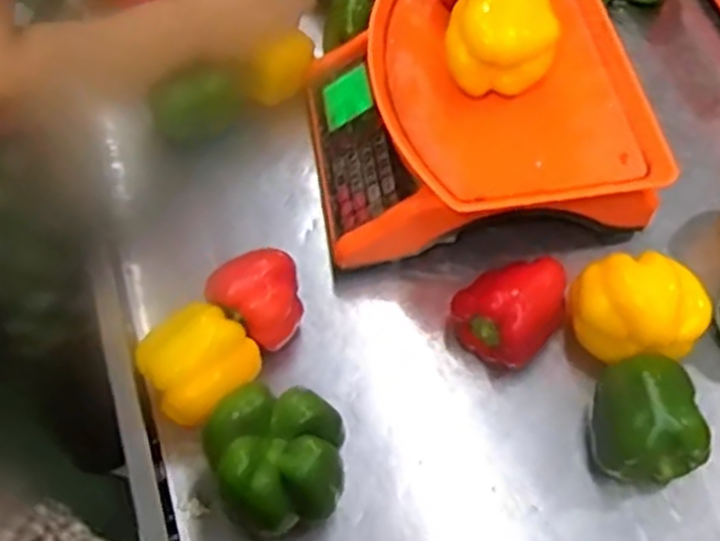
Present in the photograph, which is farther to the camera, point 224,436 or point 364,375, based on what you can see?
point 364,375

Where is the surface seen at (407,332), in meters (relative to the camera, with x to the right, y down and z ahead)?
(0.042, 0.056, 0.717)

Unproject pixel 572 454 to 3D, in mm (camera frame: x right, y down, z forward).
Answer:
(172, 150, 654)

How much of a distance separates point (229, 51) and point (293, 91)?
0.084m

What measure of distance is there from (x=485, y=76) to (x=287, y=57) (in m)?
0.242

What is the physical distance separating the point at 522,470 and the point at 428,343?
0.451ft

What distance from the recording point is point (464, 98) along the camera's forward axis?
0.692 m

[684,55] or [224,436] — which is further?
[684,55]

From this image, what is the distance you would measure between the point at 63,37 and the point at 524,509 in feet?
1.785

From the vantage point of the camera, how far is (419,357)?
69.8cm

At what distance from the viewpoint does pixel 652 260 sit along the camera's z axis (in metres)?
0.639

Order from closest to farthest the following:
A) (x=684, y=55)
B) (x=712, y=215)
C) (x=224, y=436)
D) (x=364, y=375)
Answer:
(x=224, y=436), (x=364, y=375), (x=712, y=215), (x=684, y=55)

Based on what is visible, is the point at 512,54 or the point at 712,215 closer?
the point at 512,54

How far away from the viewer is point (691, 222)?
770mm

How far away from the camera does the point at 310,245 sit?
2.517 ft

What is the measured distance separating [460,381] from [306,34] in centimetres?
38.6

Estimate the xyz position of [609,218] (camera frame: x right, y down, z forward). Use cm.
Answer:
(22.8, -4.8, 73.1)

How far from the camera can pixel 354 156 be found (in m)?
0.752

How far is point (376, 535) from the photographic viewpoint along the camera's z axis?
62.1 cm

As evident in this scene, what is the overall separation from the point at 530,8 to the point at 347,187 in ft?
0.745

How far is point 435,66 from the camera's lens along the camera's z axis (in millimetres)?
715

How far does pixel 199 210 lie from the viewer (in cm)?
77.8

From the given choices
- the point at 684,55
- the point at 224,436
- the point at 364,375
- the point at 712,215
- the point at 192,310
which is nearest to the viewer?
the point at 224,436
